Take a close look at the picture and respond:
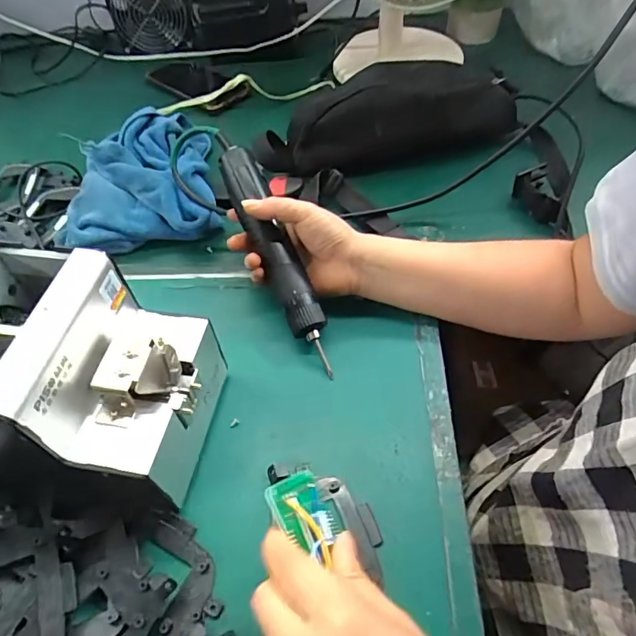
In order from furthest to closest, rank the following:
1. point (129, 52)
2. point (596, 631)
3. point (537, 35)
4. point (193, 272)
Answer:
point (129, 52)
point (537, 35)
point (193, 272)
point (596, 631)

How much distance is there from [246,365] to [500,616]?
1.028ft

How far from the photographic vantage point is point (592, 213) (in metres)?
0.39

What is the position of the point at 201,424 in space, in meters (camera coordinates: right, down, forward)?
(-0.092, 0.084, 0.386)

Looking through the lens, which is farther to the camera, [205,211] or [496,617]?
[205,211]

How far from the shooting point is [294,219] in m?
0.43

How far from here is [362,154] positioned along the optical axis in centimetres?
57.4

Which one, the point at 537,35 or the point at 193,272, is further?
the point at 537,35

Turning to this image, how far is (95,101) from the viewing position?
2.438ft

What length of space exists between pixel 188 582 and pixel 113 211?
15.00 inches

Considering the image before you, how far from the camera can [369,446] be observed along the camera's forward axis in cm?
39.1

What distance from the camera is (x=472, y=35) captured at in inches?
31.35

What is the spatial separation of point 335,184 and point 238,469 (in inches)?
13.22

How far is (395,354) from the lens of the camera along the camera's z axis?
1.442 feet

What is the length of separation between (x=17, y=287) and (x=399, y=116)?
1.393 ft

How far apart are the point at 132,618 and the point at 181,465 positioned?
10.2cm

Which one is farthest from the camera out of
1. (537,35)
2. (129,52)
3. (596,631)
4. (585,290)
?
(129,52)

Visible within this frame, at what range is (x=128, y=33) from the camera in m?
0.81

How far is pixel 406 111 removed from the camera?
558mm

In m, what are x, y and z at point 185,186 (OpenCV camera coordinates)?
(-0.145, -0.143, 0.535)

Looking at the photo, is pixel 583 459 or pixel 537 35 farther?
pixel 537 35

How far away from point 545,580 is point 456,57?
0.74m

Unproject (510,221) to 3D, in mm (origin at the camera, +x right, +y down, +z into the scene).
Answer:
(212, -106, 539)
